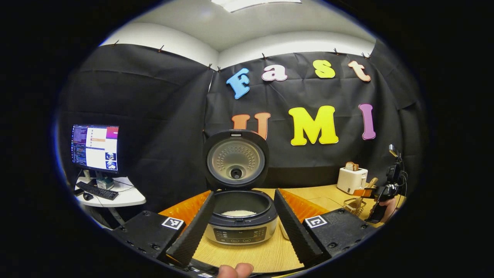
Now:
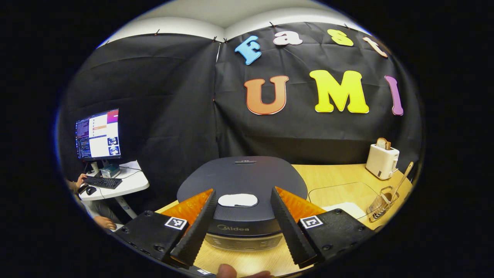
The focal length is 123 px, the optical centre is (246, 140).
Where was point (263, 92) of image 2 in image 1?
[248, 127]
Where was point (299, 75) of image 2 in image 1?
[279, 112]
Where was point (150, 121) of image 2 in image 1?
[145, 143]
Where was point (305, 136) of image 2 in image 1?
[281, 165]
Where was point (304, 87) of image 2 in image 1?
[283, 123]
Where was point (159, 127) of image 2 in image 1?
[153, 150]
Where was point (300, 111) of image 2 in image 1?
[278, 145]
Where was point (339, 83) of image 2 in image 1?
[313, 119]
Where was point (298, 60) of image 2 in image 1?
[280, 97]
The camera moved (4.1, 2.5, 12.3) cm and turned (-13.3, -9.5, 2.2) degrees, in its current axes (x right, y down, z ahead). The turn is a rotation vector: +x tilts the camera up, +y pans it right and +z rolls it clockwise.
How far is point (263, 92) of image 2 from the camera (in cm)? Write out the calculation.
Match in image 1: (248, 127)
Lens distortion: too large to triangulate
Depth ≈ 72.6 cm
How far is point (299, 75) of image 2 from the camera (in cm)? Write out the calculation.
Match in image 1: (279, 112)
Lens distortion: too large to triangulate
Depth ≈ 58.1 cm
